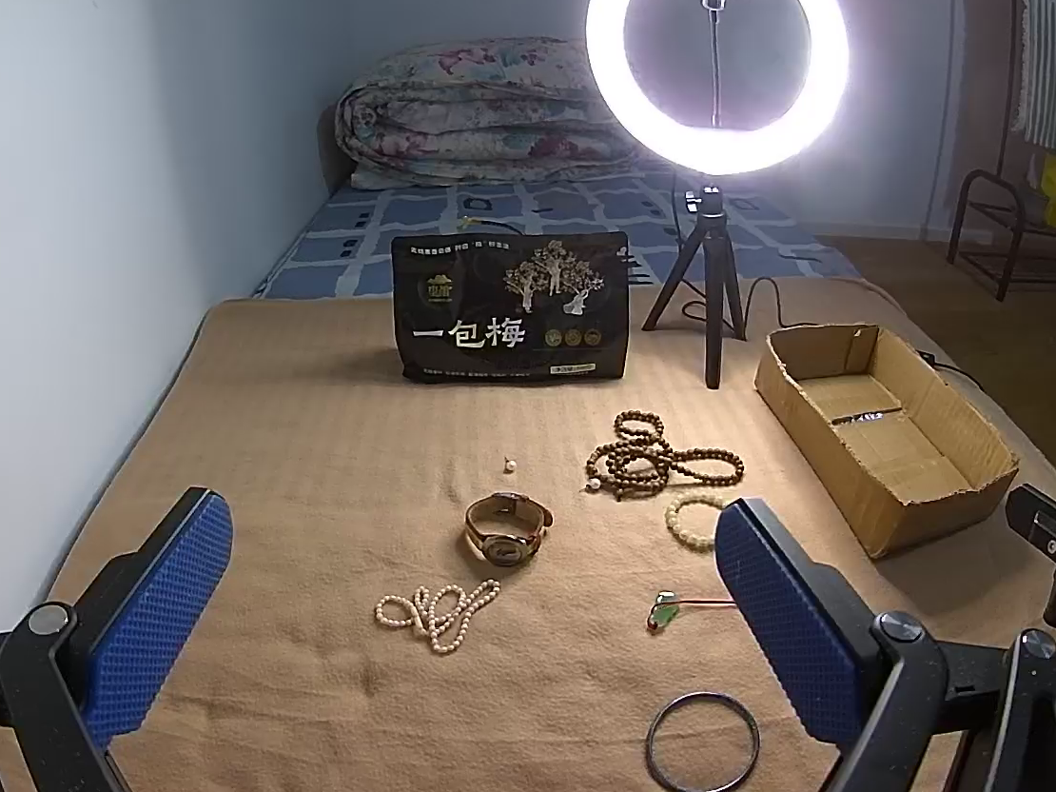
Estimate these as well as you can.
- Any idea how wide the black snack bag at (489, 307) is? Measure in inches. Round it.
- Best guess: 6 in.
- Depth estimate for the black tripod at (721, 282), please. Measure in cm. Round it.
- It's roughly 57 cm from the lens.
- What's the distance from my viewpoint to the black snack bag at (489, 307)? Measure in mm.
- 583 mm or so.
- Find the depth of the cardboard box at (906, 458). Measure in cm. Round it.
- Somewhere near 43 cm.
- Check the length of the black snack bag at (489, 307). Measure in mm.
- About 233 mm.
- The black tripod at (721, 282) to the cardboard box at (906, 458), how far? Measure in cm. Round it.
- They're about 27 cm apart.
